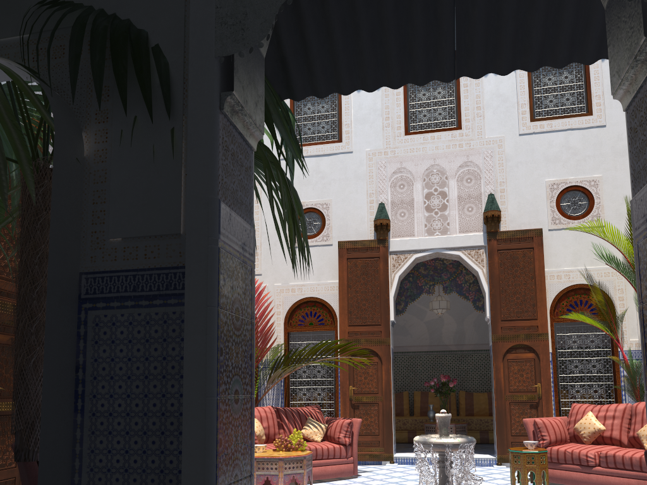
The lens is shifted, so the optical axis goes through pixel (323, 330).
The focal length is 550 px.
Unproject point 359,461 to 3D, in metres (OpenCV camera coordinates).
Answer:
(0.40, 1.46, 6.14)

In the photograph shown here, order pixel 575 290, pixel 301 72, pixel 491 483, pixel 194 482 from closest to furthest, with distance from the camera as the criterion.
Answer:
pixel 194 482 < pixel 301 72 < pixel 491 483 < pixel 575 290

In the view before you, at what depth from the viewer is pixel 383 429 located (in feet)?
19.9

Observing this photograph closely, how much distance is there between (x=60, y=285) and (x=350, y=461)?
3847 millimetres

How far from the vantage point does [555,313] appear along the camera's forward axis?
5900 millimetres

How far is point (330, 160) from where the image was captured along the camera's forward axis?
21.7 ft

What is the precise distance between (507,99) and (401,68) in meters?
4.50

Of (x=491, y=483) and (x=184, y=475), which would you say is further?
(x=491, y=483)

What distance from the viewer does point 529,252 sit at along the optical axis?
595cm

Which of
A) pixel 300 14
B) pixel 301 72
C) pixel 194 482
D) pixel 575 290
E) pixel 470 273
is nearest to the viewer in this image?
pixel 194 482

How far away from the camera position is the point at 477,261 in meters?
6.11

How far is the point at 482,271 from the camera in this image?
240 inches

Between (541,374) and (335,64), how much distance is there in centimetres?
437

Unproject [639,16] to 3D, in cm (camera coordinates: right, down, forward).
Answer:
(75, -74, 131)

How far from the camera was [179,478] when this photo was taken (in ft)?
5.53

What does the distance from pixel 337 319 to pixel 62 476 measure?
4786 millimetres

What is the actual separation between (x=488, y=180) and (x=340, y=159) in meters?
1.72

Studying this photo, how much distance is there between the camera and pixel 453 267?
21.1 feet

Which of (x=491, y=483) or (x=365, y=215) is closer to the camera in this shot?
(x=491, y=483)

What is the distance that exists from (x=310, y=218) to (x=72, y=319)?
7.47m

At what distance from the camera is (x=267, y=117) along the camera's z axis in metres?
2.07

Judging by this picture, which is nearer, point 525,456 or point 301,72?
point 301,72

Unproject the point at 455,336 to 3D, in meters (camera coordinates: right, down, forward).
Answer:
(1.99, 0.10, 8.33)
